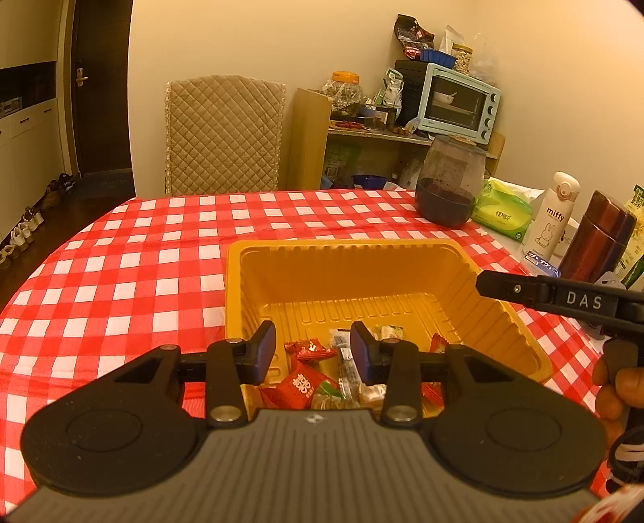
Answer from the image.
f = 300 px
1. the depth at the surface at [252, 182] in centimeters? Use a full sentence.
Measured from the camera, the surface at [252, 182] is 109.5 centimeters away.
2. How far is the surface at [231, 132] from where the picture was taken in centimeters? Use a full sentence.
In this image, the depth of the surface at [231, 132] is roughly 97.6 centimeters.
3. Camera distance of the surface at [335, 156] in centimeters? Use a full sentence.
In camera coordinates, the surface at [335, 156] has a depth of 134.9 centimeters.
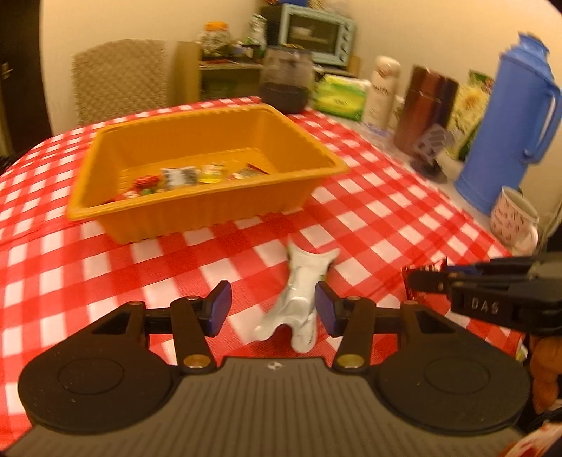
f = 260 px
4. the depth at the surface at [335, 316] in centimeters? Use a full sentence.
Measured from the camera, the surface at [335, 316] is 9.3 centimeters away.
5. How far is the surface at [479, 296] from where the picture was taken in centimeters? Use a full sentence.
In this image, the depth of the surface at [479, 296] is roughly 10.9 centimeters.
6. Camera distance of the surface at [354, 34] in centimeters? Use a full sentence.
In camera coordinates, the surface at [354, 34] has a depth of 114.4 centimeters.
